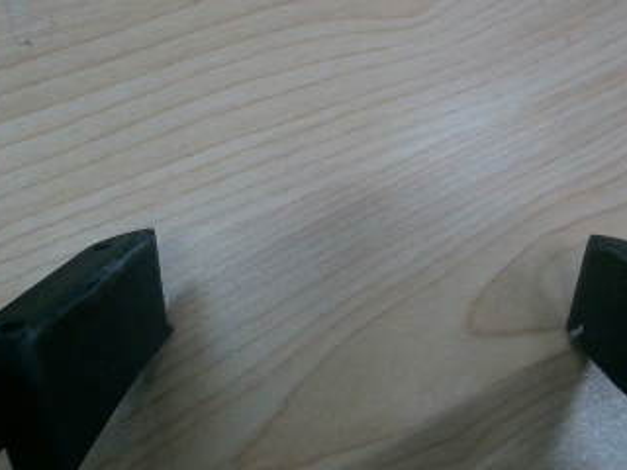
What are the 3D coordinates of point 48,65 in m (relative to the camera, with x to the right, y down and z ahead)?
(-0.090, -0.058, 0.147)

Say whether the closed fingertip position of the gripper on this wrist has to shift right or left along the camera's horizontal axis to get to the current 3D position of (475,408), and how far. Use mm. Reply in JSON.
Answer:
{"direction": "right", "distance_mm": 28}

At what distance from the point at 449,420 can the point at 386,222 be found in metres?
0.055

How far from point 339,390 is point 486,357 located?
40mm

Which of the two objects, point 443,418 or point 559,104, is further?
point 559,104

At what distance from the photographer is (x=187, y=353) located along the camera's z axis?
0.365 ft

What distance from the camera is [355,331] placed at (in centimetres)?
11.4

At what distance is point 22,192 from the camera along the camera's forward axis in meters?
0.127

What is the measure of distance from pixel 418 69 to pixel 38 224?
0.427ft

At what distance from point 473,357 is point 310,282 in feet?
0.157

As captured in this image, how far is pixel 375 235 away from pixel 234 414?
6.1 cm

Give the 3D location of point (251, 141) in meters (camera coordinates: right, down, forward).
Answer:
(-0.019, -0.029, 0.135)

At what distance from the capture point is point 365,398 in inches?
4.24

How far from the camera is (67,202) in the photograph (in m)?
0.126

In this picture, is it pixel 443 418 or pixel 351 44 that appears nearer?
pixel 443 418

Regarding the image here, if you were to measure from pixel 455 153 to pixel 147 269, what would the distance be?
0.323 ft

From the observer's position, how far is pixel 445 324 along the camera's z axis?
0.115 m

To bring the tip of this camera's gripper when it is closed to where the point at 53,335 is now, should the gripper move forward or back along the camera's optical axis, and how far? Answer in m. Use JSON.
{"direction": "back", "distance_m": 0.053}

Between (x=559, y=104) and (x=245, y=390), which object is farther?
(x=559, y=104)

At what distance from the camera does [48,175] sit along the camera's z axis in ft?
0.425

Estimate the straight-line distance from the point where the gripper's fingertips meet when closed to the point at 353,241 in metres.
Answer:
0.011

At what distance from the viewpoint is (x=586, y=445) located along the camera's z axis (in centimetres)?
10.4

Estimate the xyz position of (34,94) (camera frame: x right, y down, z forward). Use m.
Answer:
(-0.092, -0.046, 0.142)

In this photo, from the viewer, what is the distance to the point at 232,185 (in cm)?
13.0

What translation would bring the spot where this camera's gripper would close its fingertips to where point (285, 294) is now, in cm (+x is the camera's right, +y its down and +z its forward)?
(-2.1, 0.9, 0.5)
